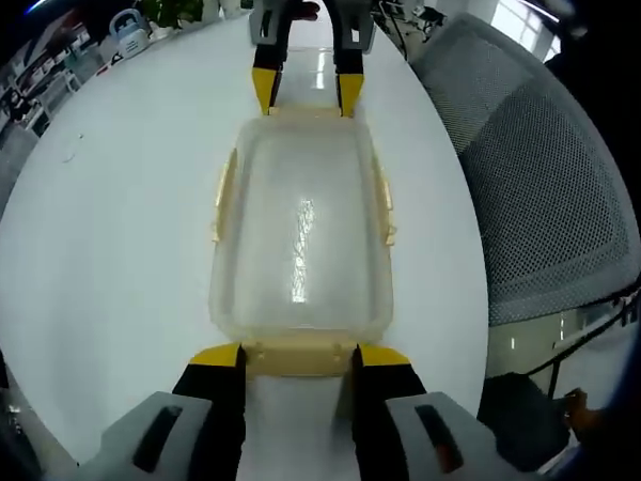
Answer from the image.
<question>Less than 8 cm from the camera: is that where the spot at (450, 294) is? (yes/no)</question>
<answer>No</answer>
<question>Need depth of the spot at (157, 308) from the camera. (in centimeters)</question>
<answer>The camera is 13.2 cm from the spot at (157, 308).</answer>
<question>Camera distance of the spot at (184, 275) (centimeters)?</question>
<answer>Its depth is about 14.3 cm.</answer>
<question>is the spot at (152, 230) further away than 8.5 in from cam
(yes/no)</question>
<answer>No</answer>
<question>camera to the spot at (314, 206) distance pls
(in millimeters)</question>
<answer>Looks like 151 mm.</answer>
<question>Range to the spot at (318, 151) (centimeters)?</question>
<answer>It's about 17.1 cm away.</answer>
